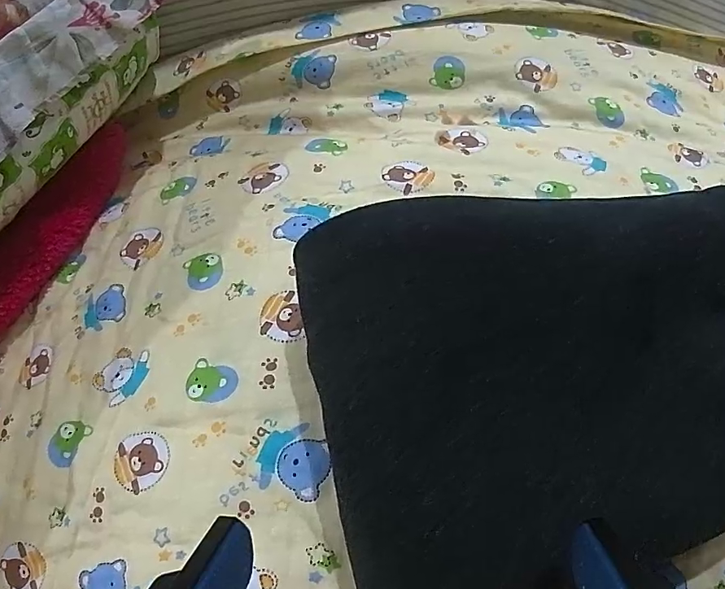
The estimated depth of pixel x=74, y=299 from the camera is 28.6 centimetres.
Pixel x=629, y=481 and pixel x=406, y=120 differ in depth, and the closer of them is pixel x=629, y=481.
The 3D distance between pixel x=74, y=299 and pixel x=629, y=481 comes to 31.7 centimetres.
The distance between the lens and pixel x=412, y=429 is 15.6 centimetres.
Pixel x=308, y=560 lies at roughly 17.5 centimetres from the camera.
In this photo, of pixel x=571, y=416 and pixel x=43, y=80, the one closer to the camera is pixel x=571, y=416.
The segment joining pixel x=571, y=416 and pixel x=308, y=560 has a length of 11.4 centimetres.
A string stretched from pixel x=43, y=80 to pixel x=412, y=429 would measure 28.1 centimetres.
